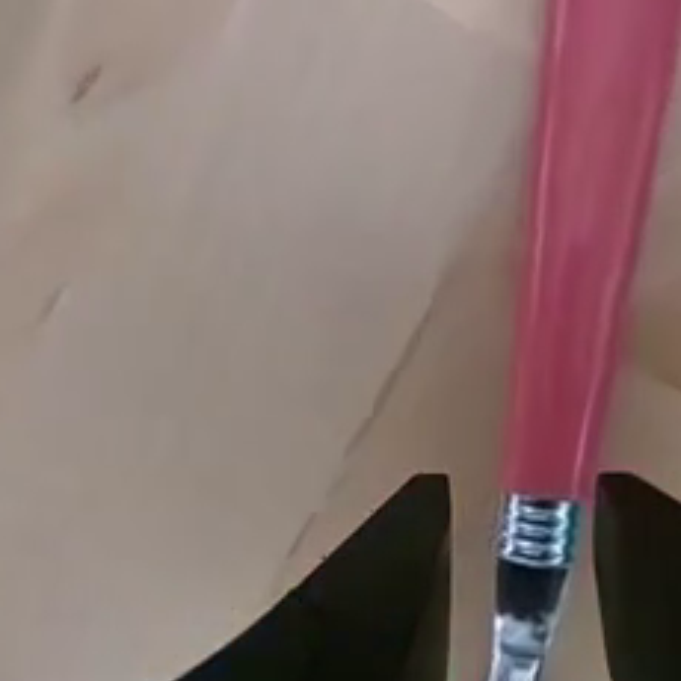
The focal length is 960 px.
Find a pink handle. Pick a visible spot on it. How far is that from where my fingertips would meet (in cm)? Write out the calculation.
Where the fingertips would meet: pixel (518, 511), depth ≈ 11.0 cm
Pink handle: pixel (581, 81), depth ≈ 12.4 cm
Forward = object depth − fingertip depth = 12.4 − 11.0 = 1.4 cm
Right of the fingertips ≈ 1.0 cm
Down from the fingertips ≈ -5.3 cm
Straight-line distance = √(forward² + right² + down²) = √(1.4² + 1.0² + (-5.3)²) = 5.6 cm
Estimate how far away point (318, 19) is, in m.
0.13
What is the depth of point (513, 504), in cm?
12.6
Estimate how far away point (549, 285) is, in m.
0.12
